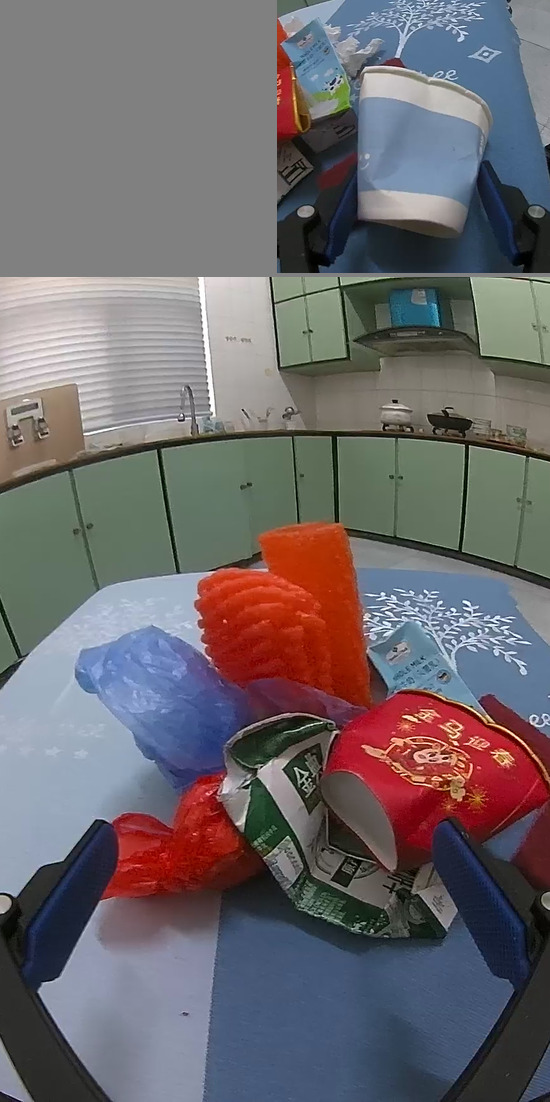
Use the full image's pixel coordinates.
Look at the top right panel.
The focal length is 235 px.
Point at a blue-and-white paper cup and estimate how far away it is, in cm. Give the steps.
Pixel: (421, 149)
Endpoints: (358, 137), (479, 165)
Size in pixels = sqrt((479 - 358)**2 + (165 - 137)**2) = 124 px
Real size ~ 5.7 cm
Distance = focal length * real size / size in pixels = 235 * 5.7 / 124 = 10.8 cm
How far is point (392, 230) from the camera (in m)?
0.123
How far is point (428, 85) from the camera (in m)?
0.117
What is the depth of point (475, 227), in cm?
11.7
